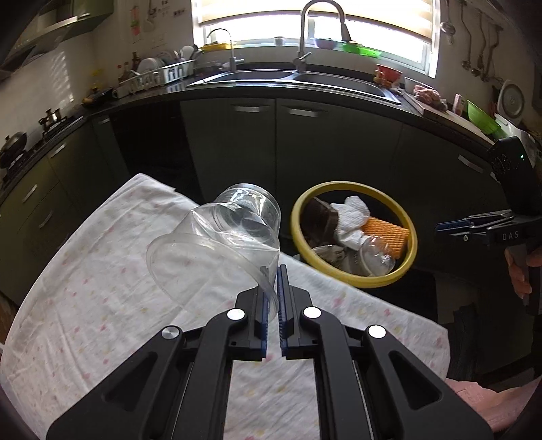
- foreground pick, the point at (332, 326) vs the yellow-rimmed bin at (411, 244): the point at (332, 326)
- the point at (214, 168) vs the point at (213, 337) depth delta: 80cm
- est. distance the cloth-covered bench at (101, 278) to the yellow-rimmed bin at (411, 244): 47cm
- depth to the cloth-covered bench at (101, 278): 20cm
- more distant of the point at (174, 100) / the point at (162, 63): the point at (162, 63)
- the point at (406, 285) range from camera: 82cm
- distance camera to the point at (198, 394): 4cm
